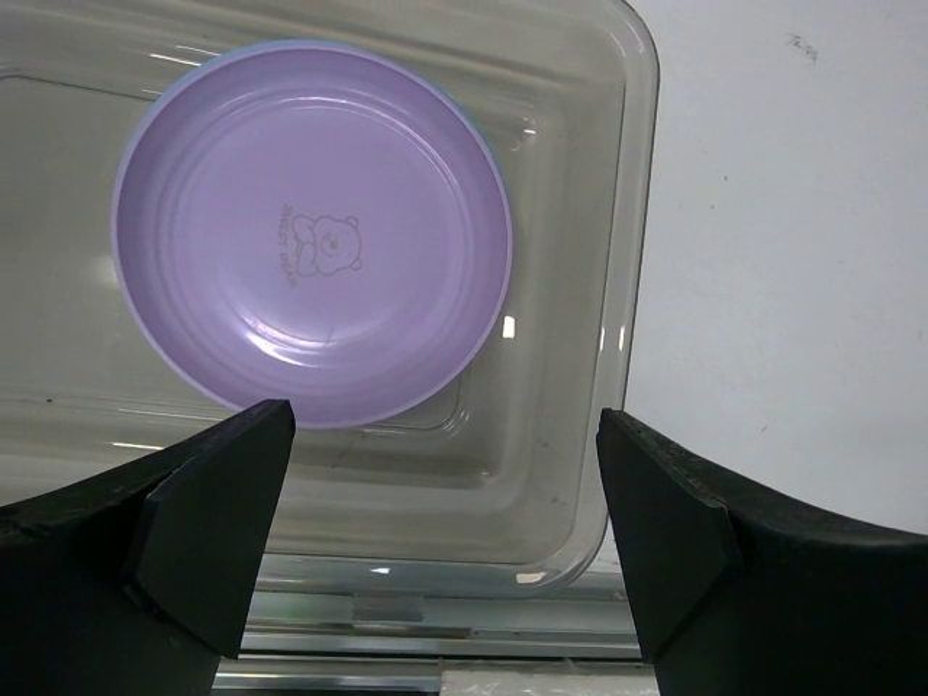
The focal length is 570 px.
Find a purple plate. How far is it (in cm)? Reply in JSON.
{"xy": [313, 225], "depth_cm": 29.5}
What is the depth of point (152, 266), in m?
0.272
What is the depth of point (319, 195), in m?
0.296
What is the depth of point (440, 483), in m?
0.359
